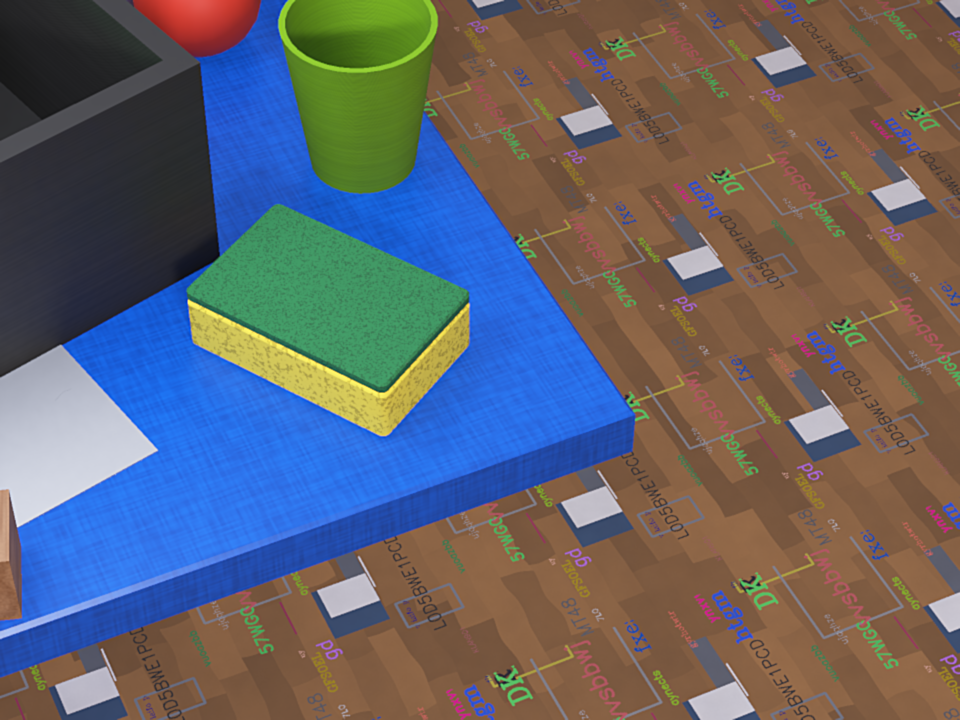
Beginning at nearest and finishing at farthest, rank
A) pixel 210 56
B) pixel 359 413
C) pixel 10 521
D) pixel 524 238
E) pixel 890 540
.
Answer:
pixel 10 521, pixel 359 413, pixel 210 56, pixel 890 540, pixel 524 238

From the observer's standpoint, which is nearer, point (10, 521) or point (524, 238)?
point (10, 521)

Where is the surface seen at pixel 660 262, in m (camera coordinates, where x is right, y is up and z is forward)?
(0.156, 0.084, 1.994)

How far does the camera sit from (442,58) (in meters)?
2.18

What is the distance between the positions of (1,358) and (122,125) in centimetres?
12.3

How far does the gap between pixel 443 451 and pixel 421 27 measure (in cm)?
22.0

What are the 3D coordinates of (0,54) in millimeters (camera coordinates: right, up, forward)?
(-243, 155, 1168)

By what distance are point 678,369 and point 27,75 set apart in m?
0.86

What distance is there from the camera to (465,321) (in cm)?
104.7

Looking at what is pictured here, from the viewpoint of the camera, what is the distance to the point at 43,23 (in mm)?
1104

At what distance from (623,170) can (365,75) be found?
1.02m

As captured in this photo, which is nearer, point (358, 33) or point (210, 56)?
point (358, 33)

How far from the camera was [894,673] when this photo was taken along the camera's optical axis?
1.70m

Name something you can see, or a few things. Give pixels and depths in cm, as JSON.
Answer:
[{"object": "sponge", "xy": [330, 318], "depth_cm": 102.7}]

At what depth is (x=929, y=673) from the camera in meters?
1.70

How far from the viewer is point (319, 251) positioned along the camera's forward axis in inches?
41.58

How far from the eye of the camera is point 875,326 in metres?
1.94

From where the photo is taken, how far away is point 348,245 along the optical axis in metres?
1.06
